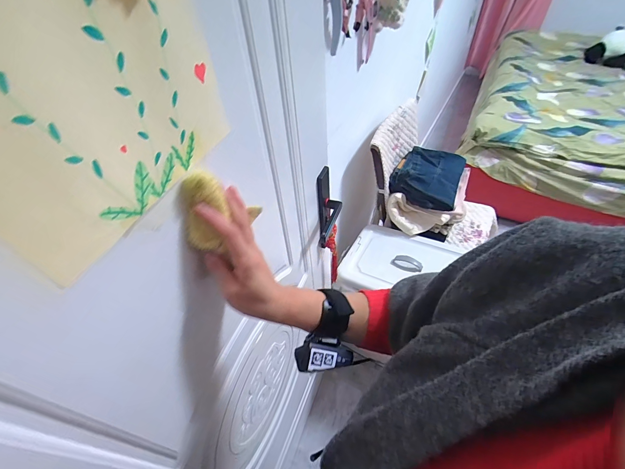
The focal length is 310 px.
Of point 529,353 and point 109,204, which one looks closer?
point 529,353

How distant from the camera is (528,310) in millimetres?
217

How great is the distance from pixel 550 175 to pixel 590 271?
1780mm

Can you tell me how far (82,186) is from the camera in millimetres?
194

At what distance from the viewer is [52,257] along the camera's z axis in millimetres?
189

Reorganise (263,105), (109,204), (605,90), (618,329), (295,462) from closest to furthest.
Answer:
(618,329), (109,204), (263,105), (295,462), (605,90)

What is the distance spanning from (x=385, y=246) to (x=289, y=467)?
3.012 feet

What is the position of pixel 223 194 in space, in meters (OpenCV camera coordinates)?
(-0.089, -0.040, 0.305)

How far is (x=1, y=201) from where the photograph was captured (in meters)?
0.159

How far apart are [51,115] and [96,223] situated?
70 millimetres

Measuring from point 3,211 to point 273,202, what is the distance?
0.336 meters

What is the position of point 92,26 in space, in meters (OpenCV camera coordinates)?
(-0.128, -0.122, 0.179)

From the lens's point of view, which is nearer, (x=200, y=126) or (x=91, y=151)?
(x=91, y=151)

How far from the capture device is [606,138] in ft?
4.842

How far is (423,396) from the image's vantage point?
0.229m

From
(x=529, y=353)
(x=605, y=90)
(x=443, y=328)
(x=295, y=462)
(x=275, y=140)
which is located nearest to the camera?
(x=529, y=353)

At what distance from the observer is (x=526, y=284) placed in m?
0.231

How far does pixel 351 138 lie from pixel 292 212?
1.172m

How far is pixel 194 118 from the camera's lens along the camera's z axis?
0.889 feet

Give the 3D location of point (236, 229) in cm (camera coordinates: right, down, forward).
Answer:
(-7.8, -0.5, 31.4)

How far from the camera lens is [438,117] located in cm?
259.8

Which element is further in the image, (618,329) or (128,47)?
(128,47)

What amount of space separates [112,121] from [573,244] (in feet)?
1.091
